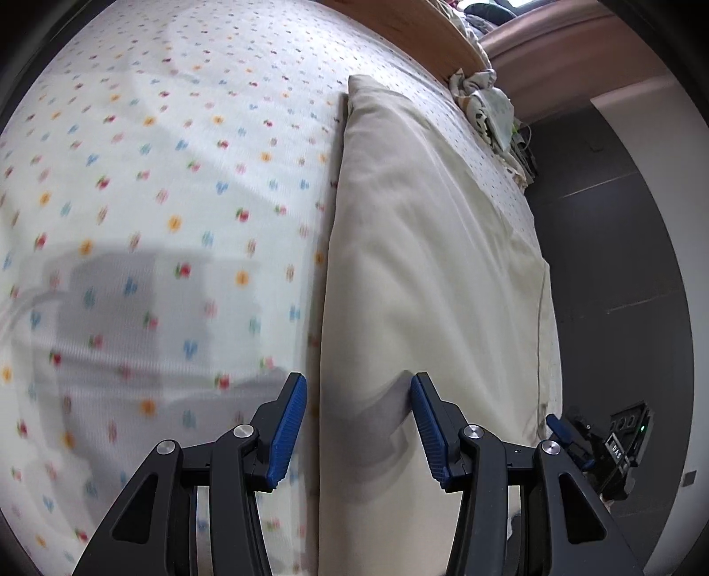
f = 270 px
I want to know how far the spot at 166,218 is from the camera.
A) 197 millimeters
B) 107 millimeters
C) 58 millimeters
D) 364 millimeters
B) 107 millimeters
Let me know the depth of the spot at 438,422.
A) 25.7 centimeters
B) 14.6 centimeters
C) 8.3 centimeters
C) 8.3 centimeters
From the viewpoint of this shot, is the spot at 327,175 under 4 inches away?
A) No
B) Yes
A) No
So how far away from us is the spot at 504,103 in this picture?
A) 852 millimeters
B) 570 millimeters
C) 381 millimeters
B) 570 millimeters
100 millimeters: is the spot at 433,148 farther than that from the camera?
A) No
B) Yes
B) Yes
